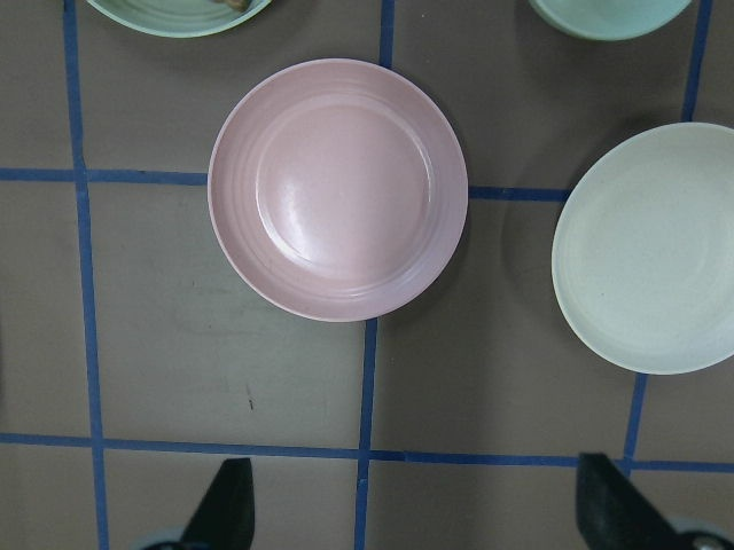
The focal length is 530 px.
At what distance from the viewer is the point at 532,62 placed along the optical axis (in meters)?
0.413

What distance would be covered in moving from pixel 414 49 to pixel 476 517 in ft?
1.378

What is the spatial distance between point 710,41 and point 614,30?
0.094 meters

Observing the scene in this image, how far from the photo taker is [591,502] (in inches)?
5.44

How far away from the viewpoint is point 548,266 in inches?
17.70

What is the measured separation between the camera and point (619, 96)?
1.374ft

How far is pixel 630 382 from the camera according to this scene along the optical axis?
1.548ft

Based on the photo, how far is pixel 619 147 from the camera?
0.402 metres

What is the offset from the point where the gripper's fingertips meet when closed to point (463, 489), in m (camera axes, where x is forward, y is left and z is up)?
(0.334, -0.074, -0.143)

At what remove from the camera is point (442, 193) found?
0.429 m

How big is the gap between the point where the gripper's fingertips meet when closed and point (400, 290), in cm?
28.2

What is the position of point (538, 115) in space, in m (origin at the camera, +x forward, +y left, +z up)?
(0.422, -0.132, 0.127)

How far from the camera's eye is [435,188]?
0.431 meters

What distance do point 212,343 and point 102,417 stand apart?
0.126m

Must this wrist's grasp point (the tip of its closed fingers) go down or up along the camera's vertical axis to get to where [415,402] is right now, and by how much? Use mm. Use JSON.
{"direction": "down", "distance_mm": 57}

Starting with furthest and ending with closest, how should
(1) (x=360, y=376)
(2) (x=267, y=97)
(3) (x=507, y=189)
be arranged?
(1) (x=360, y=376)
(3) (x=507, y=189)
(2) (x=267, y=97)

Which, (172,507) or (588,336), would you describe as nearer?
(588,336)

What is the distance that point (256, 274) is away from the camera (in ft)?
1.455

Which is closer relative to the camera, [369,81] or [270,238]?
[369,81]

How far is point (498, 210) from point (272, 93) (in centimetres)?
20.3

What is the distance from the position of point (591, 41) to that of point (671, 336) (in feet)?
0.827

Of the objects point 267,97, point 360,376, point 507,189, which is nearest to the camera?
point 267,97

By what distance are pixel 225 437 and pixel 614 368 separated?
13.93 inches

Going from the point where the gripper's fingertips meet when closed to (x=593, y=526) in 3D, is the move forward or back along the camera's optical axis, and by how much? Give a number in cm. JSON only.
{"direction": "back", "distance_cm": 2.4}

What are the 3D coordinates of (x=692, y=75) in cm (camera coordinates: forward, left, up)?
(41.5, -25.1, 15.7)

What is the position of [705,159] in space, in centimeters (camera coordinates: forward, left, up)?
(41.6, -26.3, 9.0)

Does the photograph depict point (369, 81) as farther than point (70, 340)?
No
